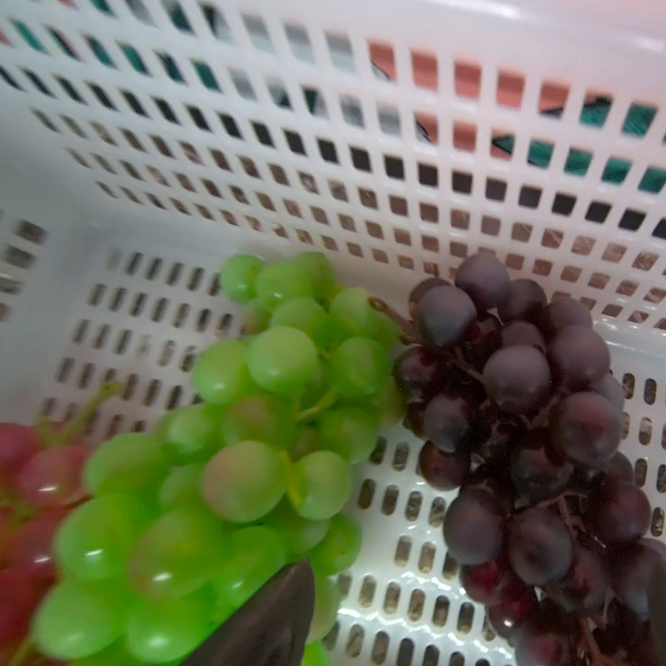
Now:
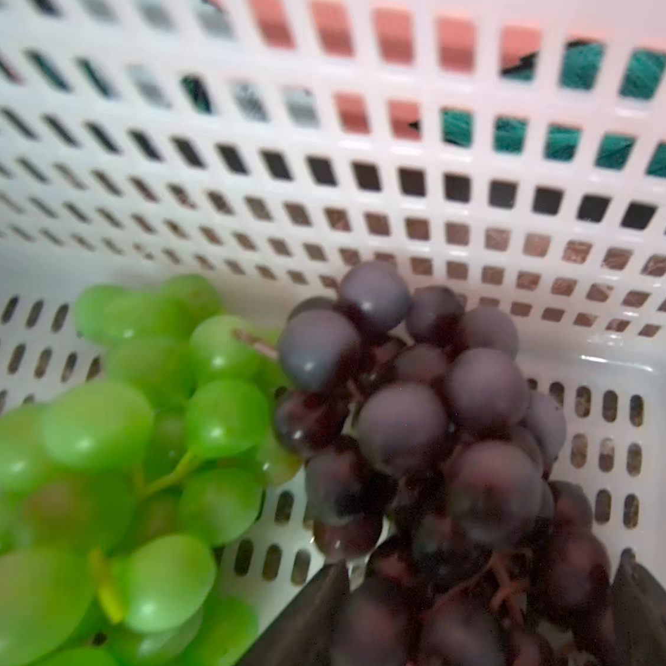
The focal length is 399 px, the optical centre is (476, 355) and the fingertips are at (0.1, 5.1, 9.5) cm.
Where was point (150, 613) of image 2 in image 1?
[316, 504]
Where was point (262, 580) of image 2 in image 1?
[358, 507]
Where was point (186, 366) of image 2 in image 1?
[327, 324]
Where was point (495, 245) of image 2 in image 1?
[578, 250]
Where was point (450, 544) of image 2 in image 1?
[541, 470]
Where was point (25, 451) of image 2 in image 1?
[226, 374]
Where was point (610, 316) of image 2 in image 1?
[660, 316]
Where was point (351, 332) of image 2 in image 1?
[472, 306]
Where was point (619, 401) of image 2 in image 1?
[658, 388]
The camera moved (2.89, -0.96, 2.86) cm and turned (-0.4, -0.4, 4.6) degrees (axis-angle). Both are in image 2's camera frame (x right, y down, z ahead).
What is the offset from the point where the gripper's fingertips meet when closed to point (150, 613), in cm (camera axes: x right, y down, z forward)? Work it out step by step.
Match in image 1: (316, 504)
Lens distortion: small
Corrected for the turn = (316, 504) rotated by (0.4, 0.4, -4.6) degrees = (332, 513)
Shift in x = 332 - 150 = 182 px
Pixels from centre = 332 - 476 = -144 px
Depth = (focal length * move right - pixels from centre * move ahead) / shift = (399 * 2.89 - (-144) * 2.86) / 182 = (1153.11 - (-411.84)) / 182 = 1564.95 / 182 = 8.6 cm
Right of the camera ~ -7.0 cm
Down from the camera ~ 5.2 cm
From the fingertips = (right, down, depth) - fingertips = (-7.0, 5.2, 8.6) - (0.1, 5.1, 9.5) = (-7.1, 0.1, -0.9) cm
Between the fingers? no
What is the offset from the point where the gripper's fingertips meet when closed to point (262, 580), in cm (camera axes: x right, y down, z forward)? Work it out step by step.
Match in image 1: (358, 507)
Lens distortion: small
Corrected for the turn = (358, 507) rotated by (0.4, 0.4, -4.6) degrees = (374, 512)
Shift in x = 374 - 262 = 112 px
Pixels from centre = 374 - 476 = -102 px
Depth = (focal length * move right - pixels from centre * move ahead) / shift = (399 * 2.89 - (-102) * 2.86) / 112 = (1153.11 - (-291.72)) / 112 = 1444.83 / 112 = 12.9 cm
Right of the camera ~ -6.9 cm
Down from the camera ~ 6.8 cm
From the fingertips = (right, down, depth) - fingertips = (-6.9, 6.8, 12.9) - (0.1, 5.1, 9.5) = (-7.0, 1.7, 3.4) cm
Between the fingers? no
